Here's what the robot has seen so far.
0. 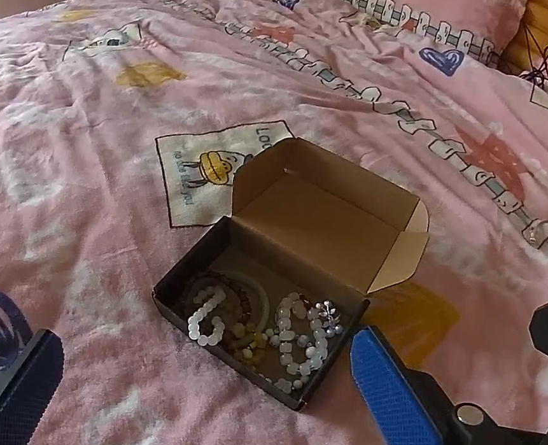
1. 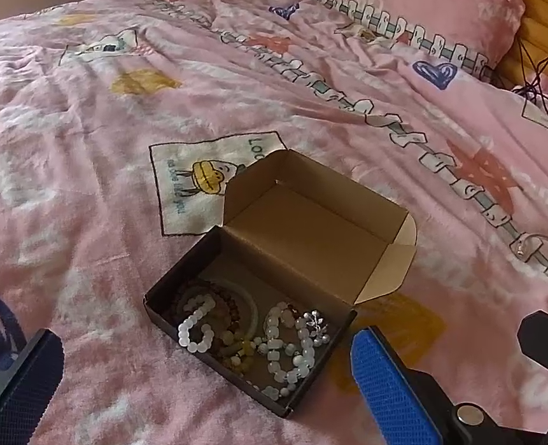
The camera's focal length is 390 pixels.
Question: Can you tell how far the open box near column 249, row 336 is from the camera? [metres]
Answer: The open box near column 249, row 336 lies at roughly 0.325 meters from the camera.

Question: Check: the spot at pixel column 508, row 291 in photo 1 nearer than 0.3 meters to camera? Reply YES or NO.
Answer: NO

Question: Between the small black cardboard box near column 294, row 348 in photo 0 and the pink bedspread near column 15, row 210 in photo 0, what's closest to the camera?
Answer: Comparing the small black cardboard box near column 294, row 348 in photo 0 and the pink bedspread near column 15, row 210 in photo 0, the smaller distance from the camera belongs to the small black cardboard box.

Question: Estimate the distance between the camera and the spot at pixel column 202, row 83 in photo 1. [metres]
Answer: The range from the camera to the spot at pixel column 202, row 83 in photo 1 is 0.655 meters.

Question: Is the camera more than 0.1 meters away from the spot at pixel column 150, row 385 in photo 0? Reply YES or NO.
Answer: YES

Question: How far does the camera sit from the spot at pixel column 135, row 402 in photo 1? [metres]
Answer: From the lens, the spot at pixel column 135, row 402 in photo 1 is about 0.278 meters away.

